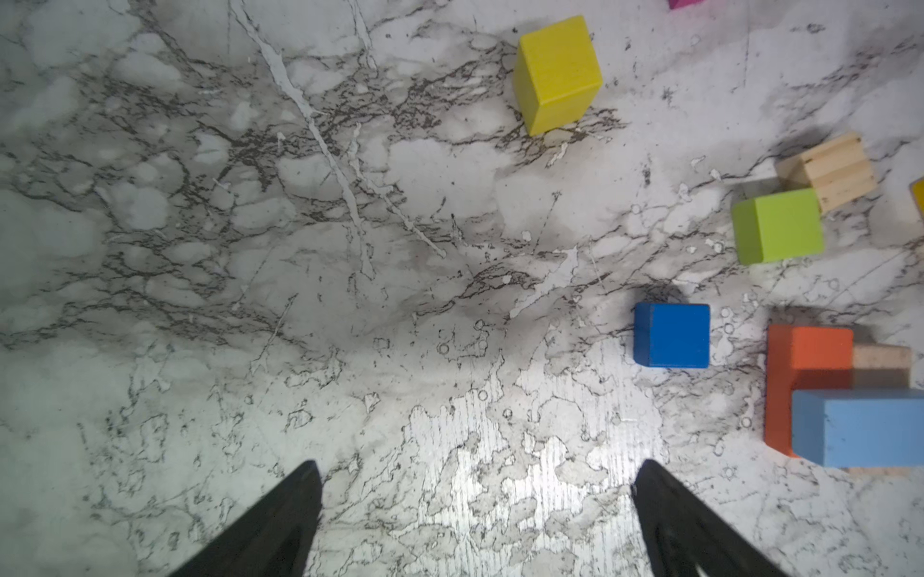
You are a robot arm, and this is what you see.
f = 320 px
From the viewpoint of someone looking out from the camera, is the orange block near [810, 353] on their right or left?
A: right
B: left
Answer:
A
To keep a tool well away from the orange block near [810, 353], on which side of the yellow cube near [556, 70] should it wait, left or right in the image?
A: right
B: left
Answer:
B
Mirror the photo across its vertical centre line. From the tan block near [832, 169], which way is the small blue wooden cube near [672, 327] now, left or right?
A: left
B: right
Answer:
B
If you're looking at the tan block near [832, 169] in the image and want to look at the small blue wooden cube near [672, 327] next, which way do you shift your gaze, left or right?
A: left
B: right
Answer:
A
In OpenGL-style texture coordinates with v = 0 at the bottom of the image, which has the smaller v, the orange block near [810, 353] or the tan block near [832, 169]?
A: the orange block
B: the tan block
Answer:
A
